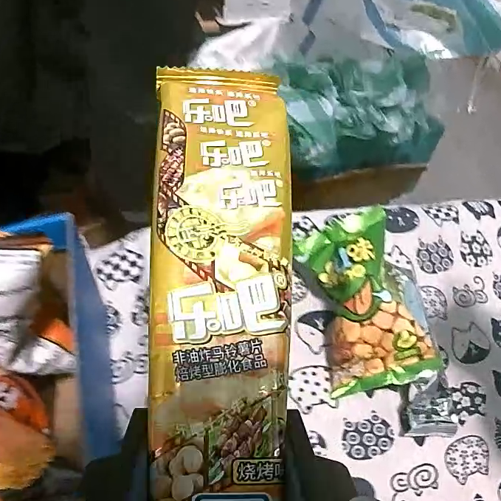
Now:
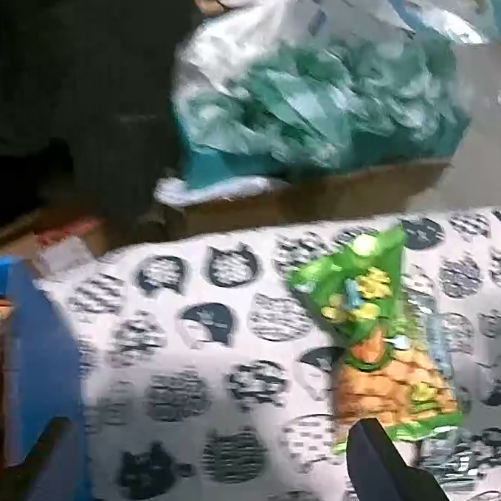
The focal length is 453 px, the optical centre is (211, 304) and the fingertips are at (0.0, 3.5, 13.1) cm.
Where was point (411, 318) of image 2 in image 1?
[393, 282]
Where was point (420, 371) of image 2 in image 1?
[403, 321]
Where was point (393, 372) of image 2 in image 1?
[380, 321]
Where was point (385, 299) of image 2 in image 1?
[371, 262]
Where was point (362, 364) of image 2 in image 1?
[354, 315]
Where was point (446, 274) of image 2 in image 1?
[422, 254]
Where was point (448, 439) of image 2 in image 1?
[431, 383]
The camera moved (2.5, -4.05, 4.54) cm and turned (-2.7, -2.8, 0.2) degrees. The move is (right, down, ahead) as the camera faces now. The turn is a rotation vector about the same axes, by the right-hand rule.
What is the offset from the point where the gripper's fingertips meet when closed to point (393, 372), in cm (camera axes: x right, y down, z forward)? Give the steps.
In image 1: (380, 321)
Lens distortion: noticeable, but triangulation still works here
With the camera's turn undone = (380, 321) rotated by (2.7, 2.8, -0.2) degrees = (406, 299)
Shift in y = 299 - 372 = -73 px
Pixels from centre = 299 - 304 = -5 px
Depth = (focal length * move down - pixels from centre * move ahead) / shift = (453 * (-4.05) - (-5) * 4.54) / (-73) = (-1834.65 - (-22.7)) / (-73) = -1811.95 / (-73) = 24.8 cm
Right of the camera ≈ 10.7 cm
Down from the camera ≈ 3.9 cm
Offset = (right, down, depth) - fingertips = (10.7, 3.9, 24.8) - (0.0, 3.5, 13.1) = (10.7, 0.4, 11.7) cm
Between the fingers? no
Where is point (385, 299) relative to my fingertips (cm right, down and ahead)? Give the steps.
In image 1: (371, 262)
Lens distortion: small
With the camera's turn undone = (371, 262) rotated by (2.7, 2.8, -0.2) degrees = (397, 239)
Shift in y = 239 - 299 = -60 px
Pixels from centre = 239 - 304 = -65 px
Depth = (focal length * move down - pixels from centre * move ahead) / shift = (453 * (-4.05) - (-65) * 4.54) / (-60) = (-1834.65 - (-295.1)) / (-60) = -1539.55 / (-60) = 25.7 cm
Right of the camera ≈ 10.4 cm
Down from the camera ≈ -0.3 cm
Offset = (right, down, depth) - fingertips = (10.4, -0.3, 25.7) - (0.0, 3.5, 13.1) = (10.4, -3.8, 12.6) cm
Between the fingers? no
